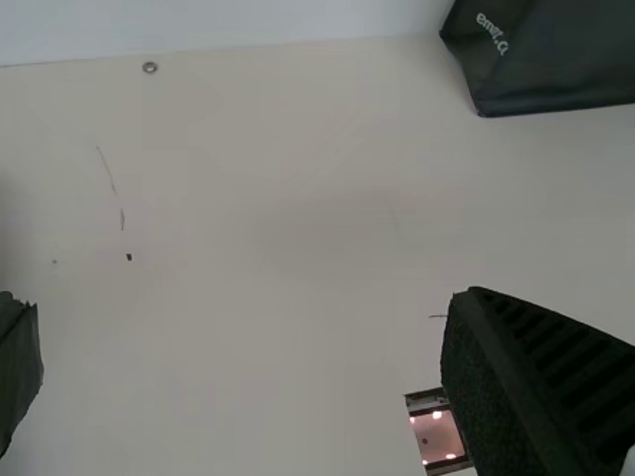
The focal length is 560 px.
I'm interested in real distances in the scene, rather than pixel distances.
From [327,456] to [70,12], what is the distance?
1.400 feet

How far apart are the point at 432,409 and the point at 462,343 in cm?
33.6

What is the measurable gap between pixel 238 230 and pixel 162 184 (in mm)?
78

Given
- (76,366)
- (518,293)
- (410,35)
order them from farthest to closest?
(410,35)
(518,293)
(76,366)

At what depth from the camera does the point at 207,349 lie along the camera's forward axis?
41.4 cm

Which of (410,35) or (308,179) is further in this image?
(410,35)

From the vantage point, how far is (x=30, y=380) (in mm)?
107

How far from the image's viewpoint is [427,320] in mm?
456

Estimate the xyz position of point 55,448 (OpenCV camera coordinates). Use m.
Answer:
(-0.178, 0.143, 0.363)

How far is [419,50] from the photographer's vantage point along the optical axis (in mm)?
602

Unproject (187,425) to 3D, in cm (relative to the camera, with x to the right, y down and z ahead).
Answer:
(-9.2, 13.2, 38.5)

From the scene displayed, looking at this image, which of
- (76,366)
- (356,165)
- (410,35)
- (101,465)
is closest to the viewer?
(101,465)

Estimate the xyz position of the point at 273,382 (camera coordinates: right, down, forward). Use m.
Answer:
(-0.033, 0.107, 0.410)

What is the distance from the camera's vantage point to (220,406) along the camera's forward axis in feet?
1.30

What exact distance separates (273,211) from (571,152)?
30.7 centimetres

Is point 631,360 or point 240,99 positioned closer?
point 631,360

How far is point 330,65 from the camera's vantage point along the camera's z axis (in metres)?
0.57

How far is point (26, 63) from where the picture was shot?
1.673 feet

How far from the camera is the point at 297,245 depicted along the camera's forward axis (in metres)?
0.47

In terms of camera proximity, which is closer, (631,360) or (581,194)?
(631,360)

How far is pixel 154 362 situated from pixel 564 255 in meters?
0.36

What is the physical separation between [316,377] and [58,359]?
0.19 m

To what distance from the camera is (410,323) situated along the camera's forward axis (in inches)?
17.78
